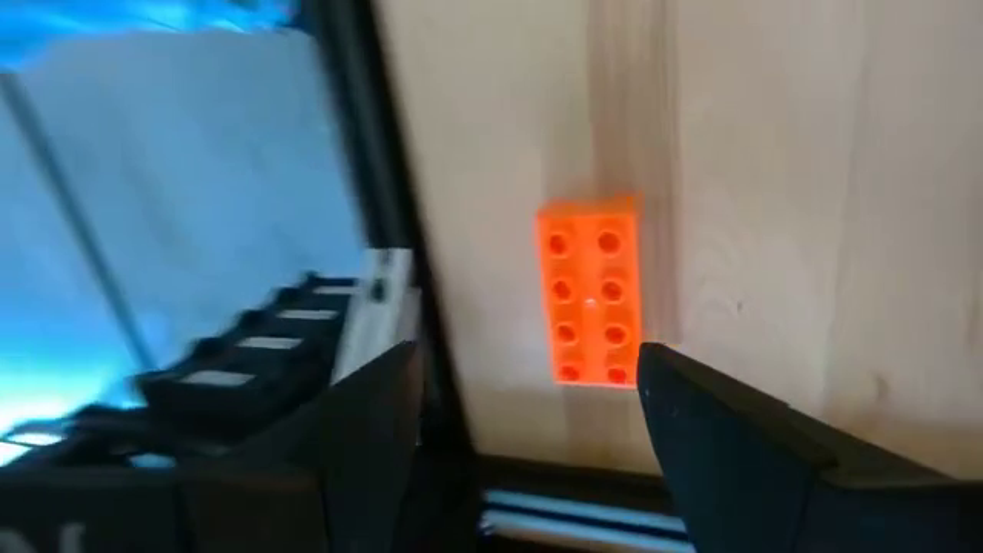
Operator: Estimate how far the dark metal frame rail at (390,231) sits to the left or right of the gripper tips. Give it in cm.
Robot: left: 5.3cm
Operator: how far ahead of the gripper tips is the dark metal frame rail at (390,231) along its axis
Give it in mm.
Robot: 107mm
